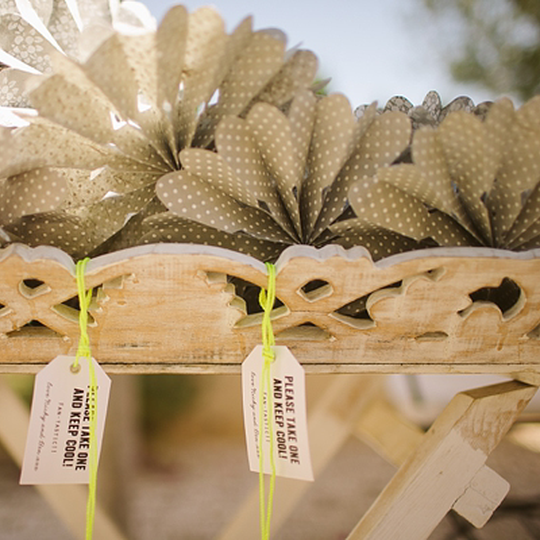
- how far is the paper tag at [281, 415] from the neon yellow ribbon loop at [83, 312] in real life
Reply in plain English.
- Around 155 millimetres, point to point.
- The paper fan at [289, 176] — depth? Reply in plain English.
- Estimated at 469 millimetres.
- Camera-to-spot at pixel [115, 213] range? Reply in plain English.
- Around 527 millimetres.
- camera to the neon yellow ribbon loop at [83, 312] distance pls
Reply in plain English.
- Somewhere near 474 millimetres.
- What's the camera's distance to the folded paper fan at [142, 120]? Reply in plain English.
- Somewhere near 469 millimetres.
